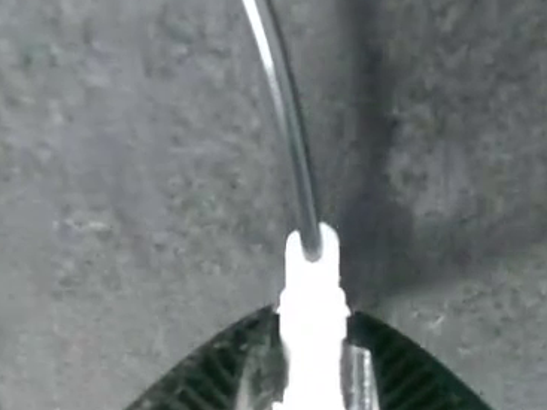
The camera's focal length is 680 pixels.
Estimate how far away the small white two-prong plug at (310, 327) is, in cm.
12.2
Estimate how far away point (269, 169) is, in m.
0.104
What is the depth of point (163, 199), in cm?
11.0
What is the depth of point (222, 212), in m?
0.112
